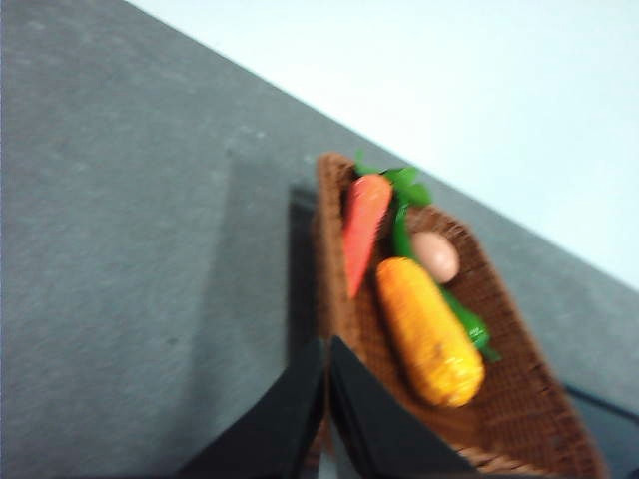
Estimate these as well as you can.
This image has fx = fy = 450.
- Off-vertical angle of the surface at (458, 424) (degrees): 89°
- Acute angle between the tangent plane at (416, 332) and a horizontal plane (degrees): 74°
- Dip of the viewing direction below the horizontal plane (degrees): 29°
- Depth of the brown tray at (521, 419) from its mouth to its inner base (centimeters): 5.3 cm
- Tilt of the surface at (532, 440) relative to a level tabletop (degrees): 61°
